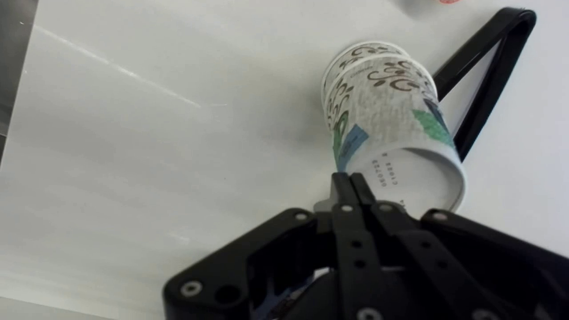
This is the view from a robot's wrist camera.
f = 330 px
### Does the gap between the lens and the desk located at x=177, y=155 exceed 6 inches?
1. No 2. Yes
2.

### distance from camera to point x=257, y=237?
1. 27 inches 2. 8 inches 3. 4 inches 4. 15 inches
3.

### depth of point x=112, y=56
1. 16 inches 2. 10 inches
2.

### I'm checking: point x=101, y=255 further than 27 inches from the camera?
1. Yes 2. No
2.

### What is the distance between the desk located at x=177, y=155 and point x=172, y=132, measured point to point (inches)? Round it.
1 inch

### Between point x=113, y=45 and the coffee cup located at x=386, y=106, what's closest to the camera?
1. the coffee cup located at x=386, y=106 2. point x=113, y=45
1.

